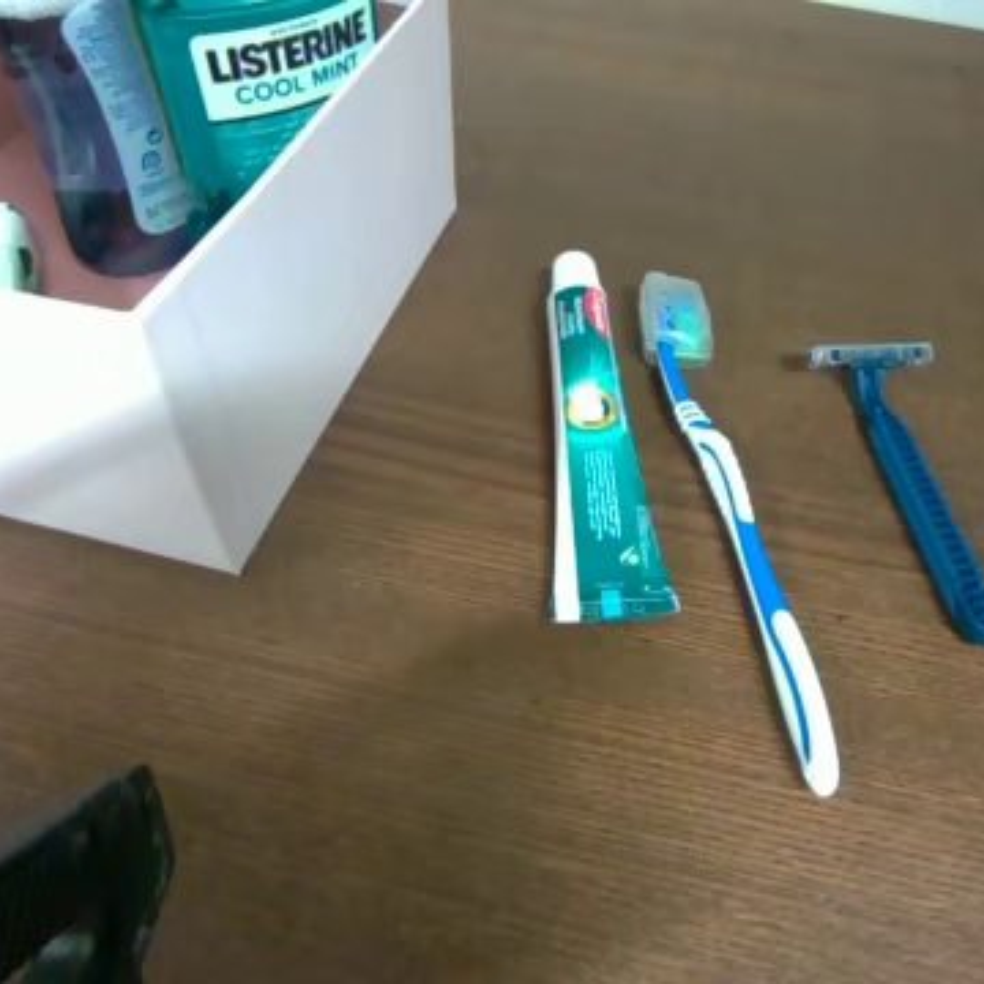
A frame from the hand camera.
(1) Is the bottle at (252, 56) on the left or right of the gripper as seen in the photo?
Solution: left
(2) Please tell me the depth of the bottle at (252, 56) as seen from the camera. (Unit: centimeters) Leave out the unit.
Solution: 25.0
